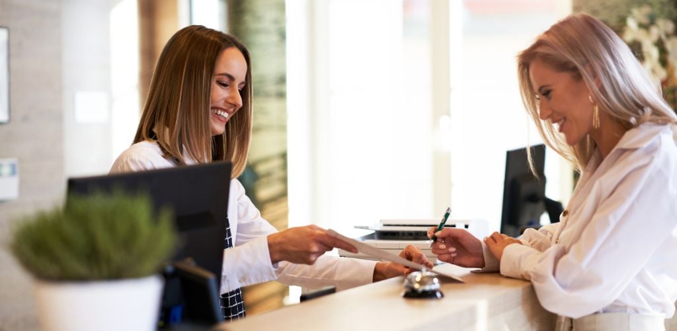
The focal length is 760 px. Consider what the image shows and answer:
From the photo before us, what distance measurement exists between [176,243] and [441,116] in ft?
13.0

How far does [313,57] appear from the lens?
5.65 m

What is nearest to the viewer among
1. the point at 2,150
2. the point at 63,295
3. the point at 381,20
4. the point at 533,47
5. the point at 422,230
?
the point at 63,295

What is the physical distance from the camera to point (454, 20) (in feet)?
16.9

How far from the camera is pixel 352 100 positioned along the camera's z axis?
5.55 metres

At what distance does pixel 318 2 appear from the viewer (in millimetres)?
5602

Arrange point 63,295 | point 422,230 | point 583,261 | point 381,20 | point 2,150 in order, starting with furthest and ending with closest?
point 381,20
point 2,150
point 422,230
point 583,261
point 63,295

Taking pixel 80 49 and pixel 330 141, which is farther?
pixel 330 141

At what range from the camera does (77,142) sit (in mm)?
4473

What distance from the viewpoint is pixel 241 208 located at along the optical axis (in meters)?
2.47

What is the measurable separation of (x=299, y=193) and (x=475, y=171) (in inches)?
52.1

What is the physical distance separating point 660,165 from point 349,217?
4061 millimetres

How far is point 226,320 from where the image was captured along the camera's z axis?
2180 mm

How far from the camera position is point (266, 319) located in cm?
138

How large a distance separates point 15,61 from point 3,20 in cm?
21

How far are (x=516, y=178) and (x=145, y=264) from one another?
241 centimetres

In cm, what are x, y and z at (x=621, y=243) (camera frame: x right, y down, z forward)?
(59, 16, 158)

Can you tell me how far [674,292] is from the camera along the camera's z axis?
5.76 feet

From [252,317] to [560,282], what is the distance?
677mm

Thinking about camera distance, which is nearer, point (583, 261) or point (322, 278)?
point (583, 261)

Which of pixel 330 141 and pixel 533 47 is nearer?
pixel 533 47

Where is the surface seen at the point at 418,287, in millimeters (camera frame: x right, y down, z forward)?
(168, 255, 1593)

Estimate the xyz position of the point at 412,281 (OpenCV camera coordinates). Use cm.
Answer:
(16, 25, 161)
